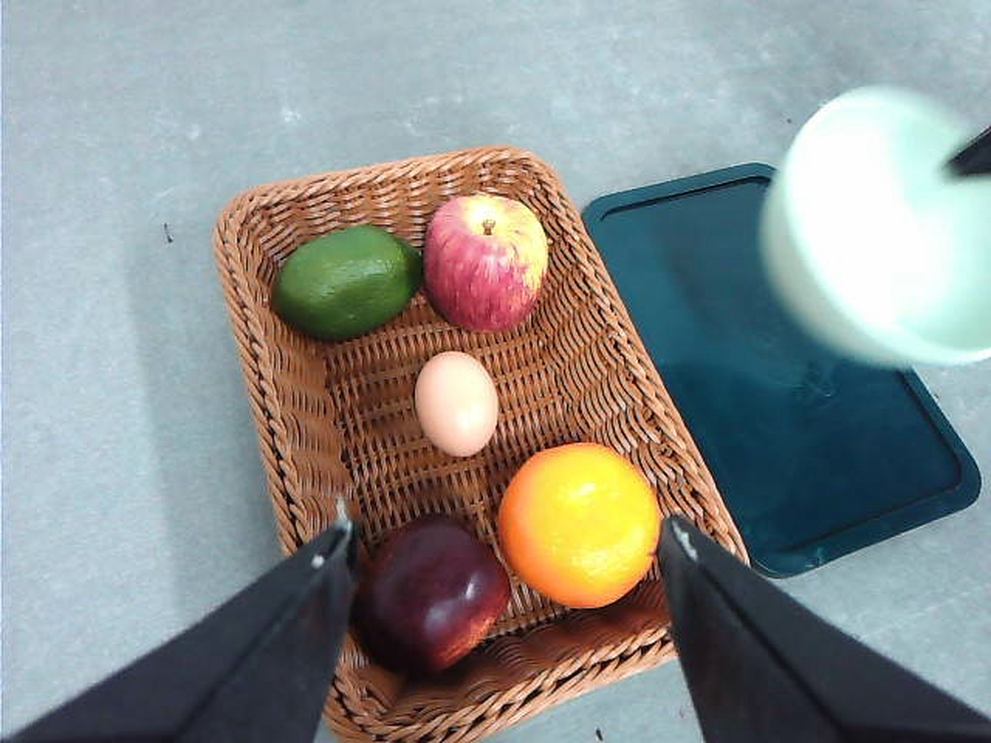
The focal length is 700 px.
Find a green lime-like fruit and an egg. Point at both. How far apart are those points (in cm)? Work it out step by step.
Green lime-like fruit: pixel (346, 282), depth ≈ 37.3 cm
Egg: pixel (456, 401), depth ≈ 36.1 cm
Offset in the image plane ≈ 8.6 cm
Depth offset = 37.3 - 36.1 = 1.2 cm
Straight-line distance = √(offset in the image plane² + depth offset²) = √(8.6² + 1.2²) = 8.7 cm
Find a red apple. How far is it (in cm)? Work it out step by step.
Location: (431, 596)
Opposite edges: (379, 659), (474, 539)
Size in pixels = √((474 - 379)² + (659 - 539)²) = 153 px
Real size ≈ 6.4 cm
Depth = focal length · real size / size in pixels = 700 · 6.4 / 153 = 29.3 cm
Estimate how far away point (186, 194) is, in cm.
46.4
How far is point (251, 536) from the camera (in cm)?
36.8
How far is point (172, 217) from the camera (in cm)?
45.5
